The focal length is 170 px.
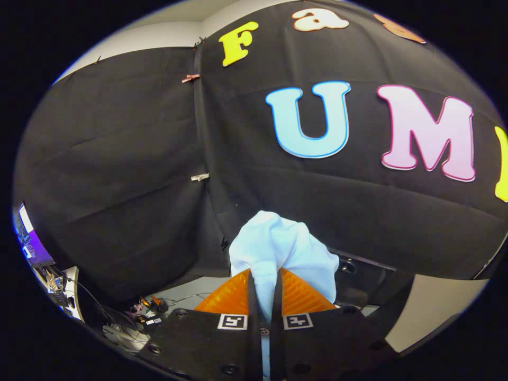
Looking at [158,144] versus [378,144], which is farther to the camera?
[158,144]

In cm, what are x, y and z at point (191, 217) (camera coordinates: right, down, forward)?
(-39.3, 18.5, 101.2)

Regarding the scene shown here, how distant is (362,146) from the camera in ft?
1.487

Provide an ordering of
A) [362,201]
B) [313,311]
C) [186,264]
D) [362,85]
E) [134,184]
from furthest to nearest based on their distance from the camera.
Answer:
[186,264] > [134,184] > [362,201] > [362,85] > [313,311]

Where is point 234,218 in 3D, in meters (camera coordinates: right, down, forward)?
(-0.127, 0.203, 1.075)

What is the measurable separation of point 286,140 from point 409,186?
487mm

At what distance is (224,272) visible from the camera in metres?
1.184

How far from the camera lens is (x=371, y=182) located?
18.54 inches

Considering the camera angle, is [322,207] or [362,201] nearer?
[362,201]

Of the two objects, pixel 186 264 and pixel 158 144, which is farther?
pixel 186 264

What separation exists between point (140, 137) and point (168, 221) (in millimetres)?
564

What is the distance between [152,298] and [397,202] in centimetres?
151.0

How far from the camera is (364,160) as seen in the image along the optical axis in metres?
0.462

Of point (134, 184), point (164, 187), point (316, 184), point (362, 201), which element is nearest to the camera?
point (362, 201)

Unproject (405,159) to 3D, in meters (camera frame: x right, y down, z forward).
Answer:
(0.445, -0.116, 0.360)

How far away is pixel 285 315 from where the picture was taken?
65 mm

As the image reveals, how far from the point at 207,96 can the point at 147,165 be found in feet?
1.825

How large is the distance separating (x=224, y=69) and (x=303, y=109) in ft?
1.792

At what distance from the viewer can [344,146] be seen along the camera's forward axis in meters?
0.493

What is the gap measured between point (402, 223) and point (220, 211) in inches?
38.63

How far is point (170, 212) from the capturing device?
0.913m

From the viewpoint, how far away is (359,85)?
1.189 feet

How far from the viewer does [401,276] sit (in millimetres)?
434
